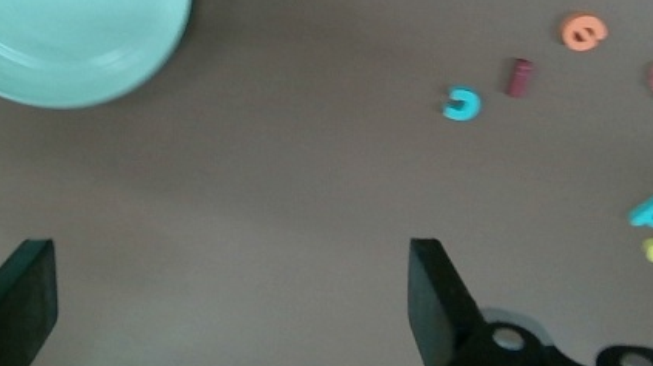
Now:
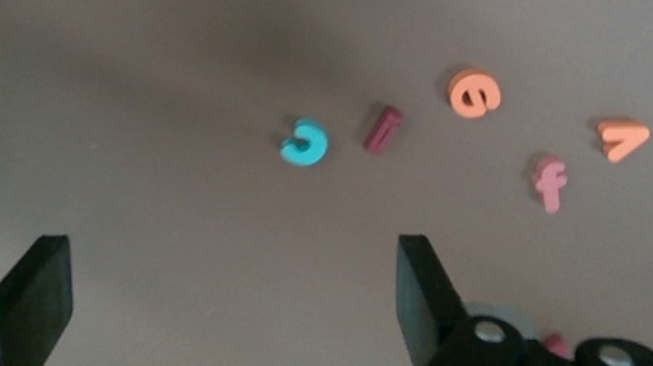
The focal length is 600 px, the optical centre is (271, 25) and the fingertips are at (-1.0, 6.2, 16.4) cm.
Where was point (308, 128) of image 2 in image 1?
[460, 91]
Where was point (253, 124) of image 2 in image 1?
[417, 99]
